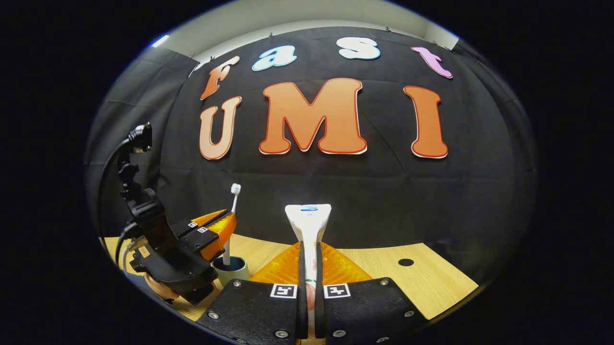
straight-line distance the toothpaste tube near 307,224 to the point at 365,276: 9 cm
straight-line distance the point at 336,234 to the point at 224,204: 47 cm
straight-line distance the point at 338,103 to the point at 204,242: 51 cm
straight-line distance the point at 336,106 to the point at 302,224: 42 cm
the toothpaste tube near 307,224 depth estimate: 15 cm
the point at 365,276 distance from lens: 8 cm
